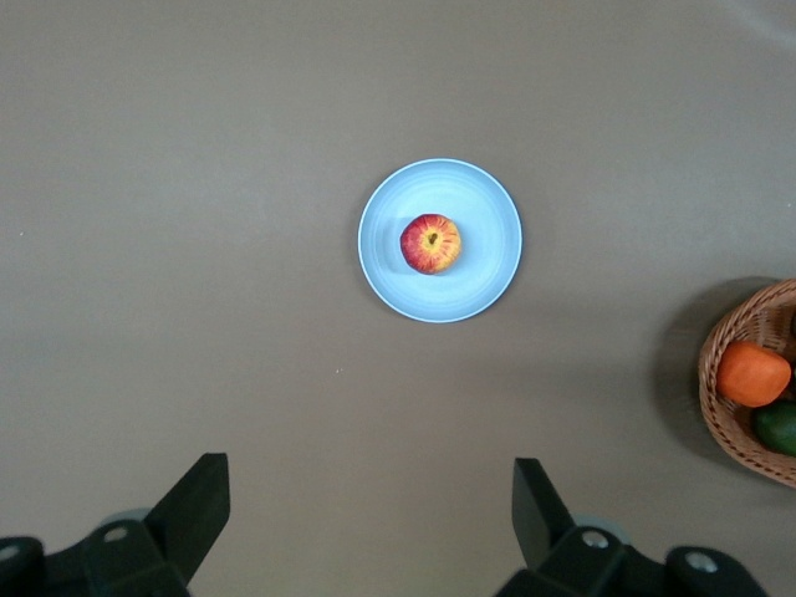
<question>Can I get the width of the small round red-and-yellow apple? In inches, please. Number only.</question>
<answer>2.7</answer>
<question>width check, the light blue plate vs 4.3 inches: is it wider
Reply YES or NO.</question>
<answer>YES</answer>
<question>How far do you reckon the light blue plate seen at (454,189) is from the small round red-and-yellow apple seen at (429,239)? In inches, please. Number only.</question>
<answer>3.5</answer>
